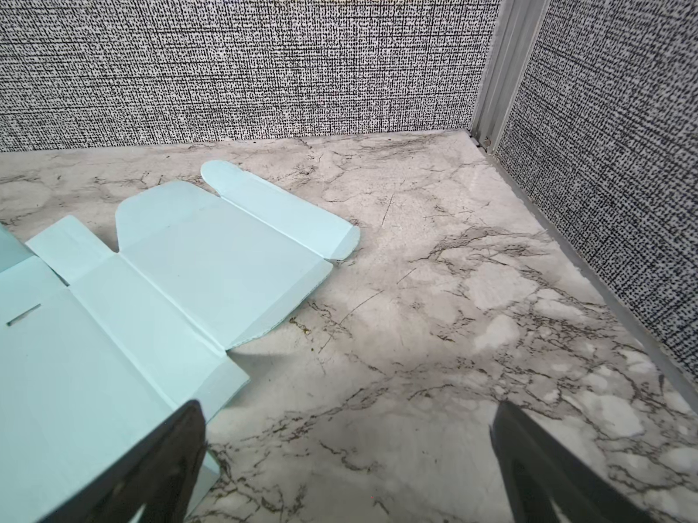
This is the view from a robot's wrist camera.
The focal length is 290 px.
Where along the depth axis is the point at (x=5, y=188), counting from the camera? [centimetres] Tell me briefly. -> 31.5 cm.
Can you tell how far the point at (x=22, y=409) is from the camera? [centimetres] Tell me briefly. -> It's about 17.4 cm away.
Tell me which of the point at (x=278, y=36) and the point at (x=637, y=250) sits nearer to the lens. Tell me briefly. -> It looks like the point at (x=637, y=250) is nearer.
Tell me the distance from the viewpoint to the point at (x=466, y=495). [centimetres] Tell me briefly. -> Maybe 14.9 cm.
Distance of the point at (x=160, y=346) from the lens? [centimetres] Tell me briefly. -> The point at (x=160, y=346) sits about 20.0 cm away.
depth of the point at (x=528, y=347)
[centimetres] Tell me briefly. -> Roughly 19.9 cm from the viewpoint.
